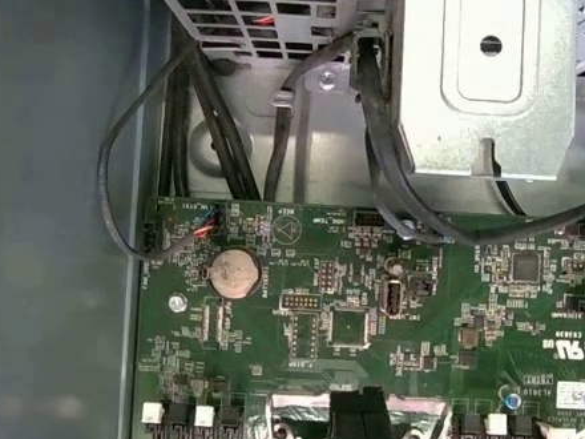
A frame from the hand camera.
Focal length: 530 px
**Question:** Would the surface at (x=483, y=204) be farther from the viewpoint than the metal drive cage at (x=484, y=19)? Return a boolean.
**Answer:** True

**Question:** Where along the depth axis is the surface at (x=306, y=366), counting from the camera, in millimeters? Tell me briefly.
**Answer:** The surface at (x=306, y=366) is at a depth of 224 mm.

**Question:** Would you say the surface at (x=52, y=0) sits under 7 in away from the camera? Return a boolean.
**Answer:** True

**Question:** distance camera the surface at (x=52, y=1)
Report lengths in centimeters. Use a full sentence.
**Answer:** From where the picture was taken, the surface at (x=52, y=1) is about 14.9 cm away.

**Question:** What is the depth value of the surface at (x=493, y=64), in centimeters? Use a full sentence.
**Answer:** From where the picture was taken, the surface at (x=493, y=64) is about 13.8 cm away.

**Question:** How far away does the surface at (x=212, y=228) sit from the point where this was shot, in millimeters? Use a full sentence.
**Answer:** The distance from the camera to the surface at (x=212, y=228) is 208 mm.

